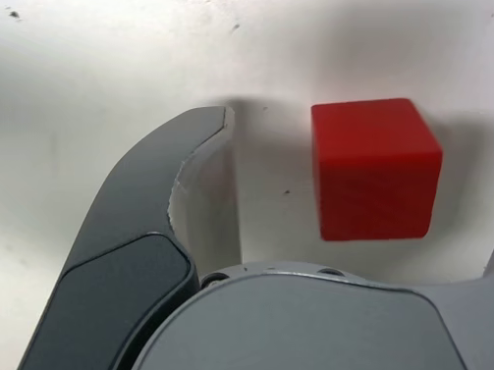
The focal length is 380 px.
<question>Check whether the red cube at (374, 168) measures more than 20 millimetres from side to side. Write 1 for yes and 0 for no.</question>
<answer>1</answer>
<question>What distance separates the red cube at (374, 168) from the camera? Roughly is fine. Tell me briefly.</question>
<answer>The z-distance from the camera to the red cube at (374, 168) is 126 millimetres.</answer>
